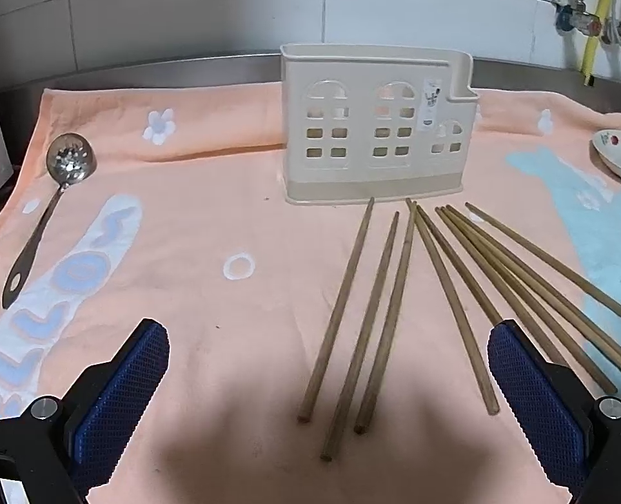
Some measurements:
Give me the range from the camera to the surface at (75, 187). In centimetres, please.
Around 40.9 centimetres
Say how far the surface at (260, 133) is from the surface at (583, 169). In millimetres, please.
Around 455 millimetres
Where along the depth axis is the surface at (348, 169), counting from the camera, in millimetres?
Around 365 millimetres
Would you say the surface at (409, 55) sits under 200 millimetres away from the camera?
Nope
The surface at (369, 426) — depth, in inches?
Around 8.1 inches
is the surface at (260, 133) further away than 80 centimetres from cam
Nope
